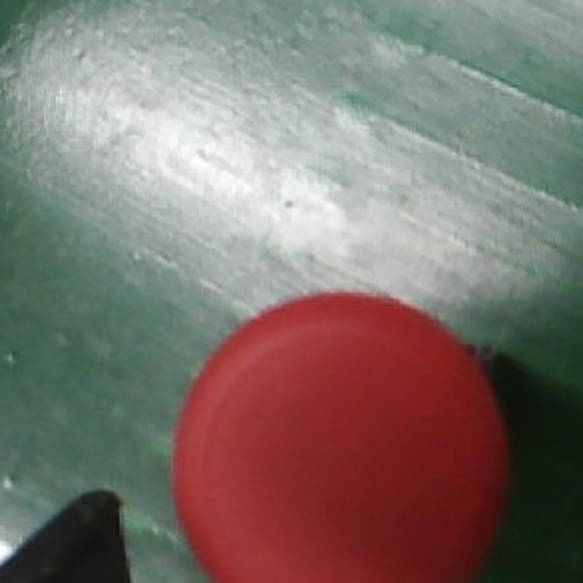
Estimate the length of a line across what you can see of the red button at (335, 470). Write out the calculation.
Actual size ≈ 3.8 cm
Edges: (174, 470), (506, 470)
Apparent size = 506 - 174 = 332 px
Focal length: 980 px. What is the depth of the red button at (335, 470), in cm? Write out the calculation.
Distance from the camera = focal length × actual size / apparent size = 980 × 3.8 / 332 = 11.2 cm
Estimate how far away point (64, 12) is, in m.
0.19
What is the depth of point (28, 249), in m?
0.19
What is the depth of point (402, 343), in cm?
11.1
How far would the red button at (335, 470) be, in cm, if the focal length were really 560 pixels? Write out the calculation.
Distance from the camera = focal length × actual size / apparent size = 560 × 3.8 / 332 = 6.4 cm
